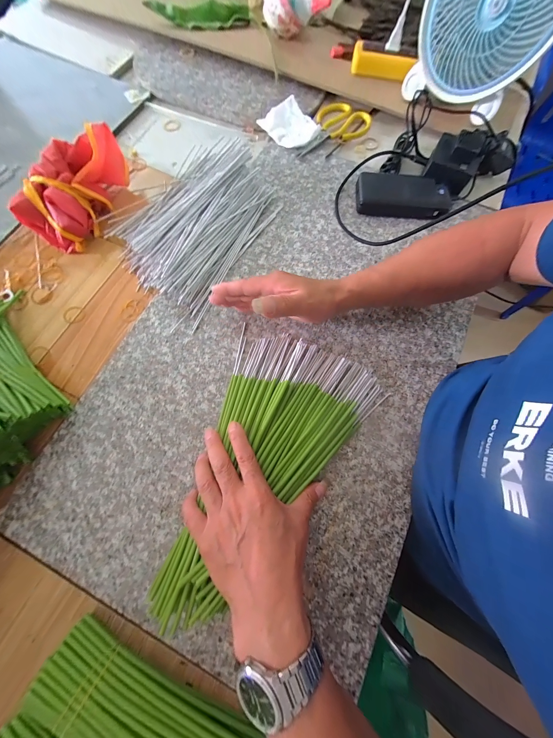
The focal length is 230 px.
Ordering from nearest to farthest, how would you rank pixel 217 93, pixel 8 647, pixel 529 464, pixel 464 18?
pixel 529 464 → pixel 8 647 → pixel 464 18 → pixel 217 93

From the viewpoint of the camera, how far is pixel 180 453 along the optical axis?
303mm

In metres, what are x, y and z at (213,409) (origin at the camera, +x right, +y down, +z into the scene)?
(-0.086, 0.056, 0.317)

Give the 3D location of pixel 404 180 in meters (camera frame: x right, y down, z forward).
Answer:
(0.221, -0.325, 0.401)

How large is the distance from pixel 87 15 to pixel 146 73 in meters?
0.25

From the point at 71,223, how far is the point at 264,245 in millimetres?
297

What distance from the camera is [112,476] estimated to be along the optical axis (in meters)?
0.29

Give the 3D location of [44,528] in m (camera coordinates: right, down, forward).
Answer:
(-0.276, 0.189, 0.277)

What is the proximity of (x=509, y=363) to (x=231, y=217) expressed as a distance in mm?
415

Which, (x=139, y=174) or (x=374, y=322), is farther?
(x=139, y=174)

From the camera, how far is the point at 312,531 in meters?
0.28

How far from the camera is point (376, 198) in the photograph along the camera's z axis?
388 mm

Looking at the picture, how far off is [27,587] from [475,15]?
1029 mm

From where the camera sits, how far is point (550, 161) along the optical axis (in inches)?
35.57

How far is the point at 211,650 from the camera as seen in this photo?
24.8cm

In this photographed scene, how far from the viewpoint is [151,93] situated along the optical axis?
52.0 cm

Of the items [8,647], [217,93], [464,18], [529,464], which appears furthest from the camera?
[217,93]

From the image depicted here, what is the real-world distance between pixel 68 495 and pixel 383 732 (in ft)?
2.23

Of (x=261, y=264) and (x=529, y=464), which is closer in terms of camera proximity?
(x=529, y=464)

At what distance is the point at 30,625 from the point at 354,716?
35.6 centimetres

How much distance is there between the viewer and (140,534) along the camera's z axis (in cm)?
27.6

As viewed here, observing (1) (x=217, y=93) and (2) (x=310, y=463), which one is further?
(1) (x=217, y=93)

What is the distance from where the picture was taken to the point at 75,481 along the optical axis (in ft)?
0.96
